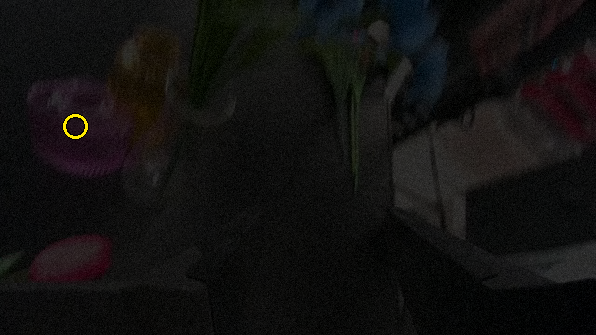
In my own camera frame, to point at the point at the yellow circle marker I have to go up.
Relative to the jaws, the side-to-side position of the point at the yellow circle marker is 18cm left.
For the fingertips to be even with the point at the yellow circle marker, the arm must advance 12cm.
